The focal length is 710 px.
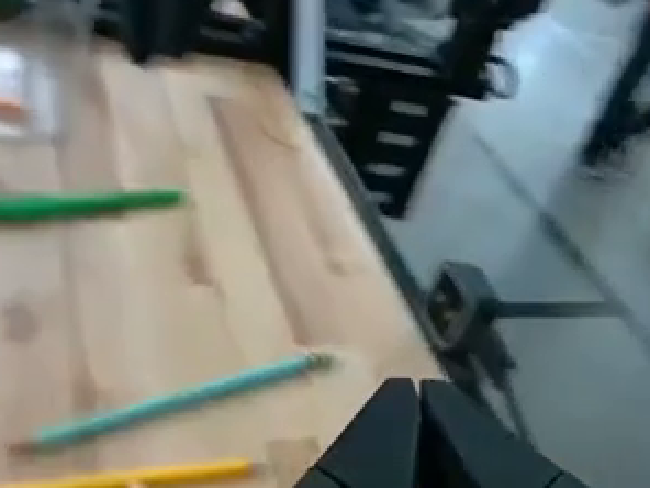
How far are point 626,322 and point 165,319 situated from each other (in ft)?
7.322

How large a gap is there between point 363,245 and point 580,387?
1657mm

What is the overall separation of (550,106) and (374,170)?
328.1 cm

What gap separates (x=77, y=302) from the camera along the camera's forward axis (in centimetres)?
42.4

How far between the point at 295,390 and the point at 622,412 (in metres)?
1.815

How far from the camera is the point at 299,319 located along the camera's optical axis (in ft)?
1.530

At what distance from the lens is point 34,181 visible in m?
0.508

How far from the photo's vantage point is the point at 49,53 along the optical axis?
669 millimetres

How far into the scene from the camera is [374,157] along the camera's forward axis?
0.908 m

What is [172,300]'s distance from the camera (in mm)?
448

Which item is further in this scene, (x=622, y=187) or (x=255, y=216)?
(x=622, y=187)

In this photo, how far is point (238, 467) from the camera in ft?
1.167

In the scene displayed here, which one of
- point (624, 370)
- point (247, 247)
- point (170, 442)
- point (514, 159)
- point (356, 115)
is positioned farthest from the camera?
point (514, 159)

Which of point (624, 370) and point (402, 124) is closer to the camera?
point (402, 124)

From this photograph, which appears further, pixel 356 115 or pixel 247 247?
pixel 356 115

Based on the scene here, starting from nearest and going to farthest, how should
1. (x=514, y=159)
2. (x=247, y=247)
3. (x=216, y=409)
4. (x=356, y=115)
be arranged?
1. (x=216, y=409)
2. (x=247, y=247)
3. (x=356, y=115)
4. (x=514, y=159)

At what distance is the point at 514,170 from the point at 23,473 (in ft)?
9.742

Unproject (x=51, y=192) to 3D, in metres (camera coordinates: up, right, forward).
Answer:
(0.035, -0.187, 0.502)

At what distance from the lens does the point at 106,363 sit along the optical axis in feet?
1.285

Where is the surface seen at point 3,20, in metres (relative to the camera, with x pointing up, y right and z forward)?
(0.205, -0.297, 0.685)

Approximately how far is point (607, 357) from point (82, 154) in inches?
77.71

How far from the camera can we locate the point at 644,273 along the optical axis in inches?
104.62

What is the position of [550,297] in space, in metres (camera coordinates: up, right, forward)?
(-0.181, 0.755, 2.341)
